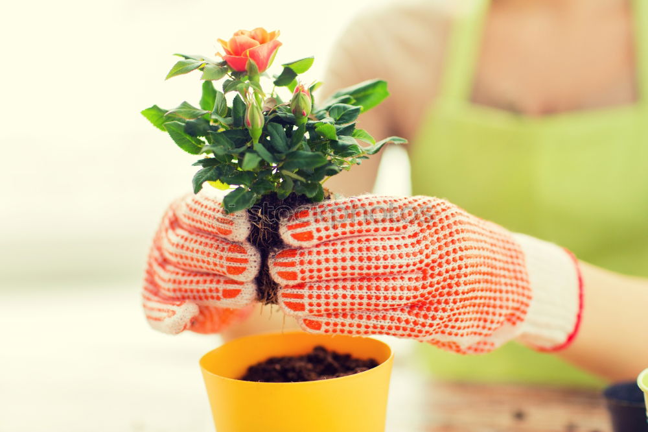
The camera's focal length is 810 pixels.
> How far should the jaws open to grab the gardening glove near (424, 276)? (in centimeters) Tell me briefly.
9.3 centimeters wide.
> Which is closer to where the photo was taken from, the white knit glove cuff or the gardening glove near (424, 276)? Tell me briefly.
Pretty sure it's the gardening glove.
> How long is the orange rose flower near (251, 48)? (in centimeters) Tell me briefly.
Looks like 4.0 centimeters.
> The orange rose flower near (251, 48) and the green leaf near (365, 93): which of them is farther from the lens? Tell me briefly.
It's the green leaf.
